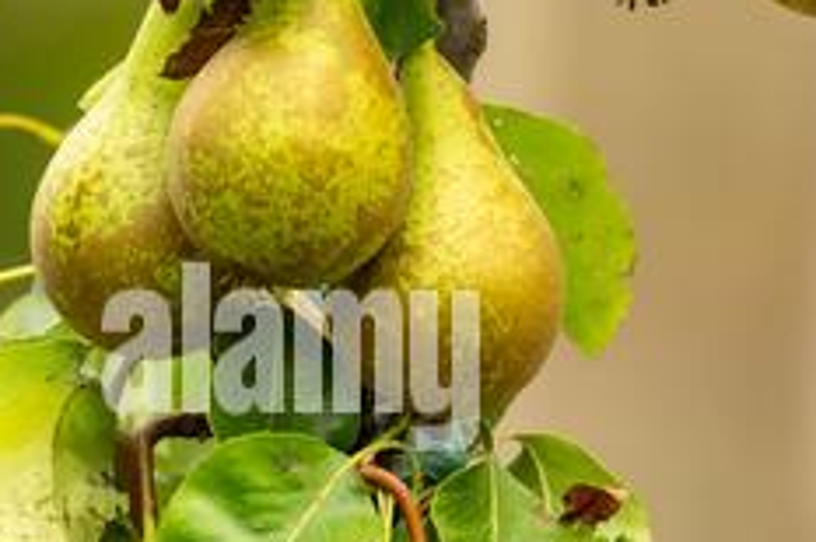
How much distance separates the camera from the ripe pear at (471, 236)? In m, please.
1.35 m

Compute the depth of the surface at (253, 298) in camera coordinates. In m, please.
1.38 m

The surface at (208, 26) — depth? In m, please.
1.36 m

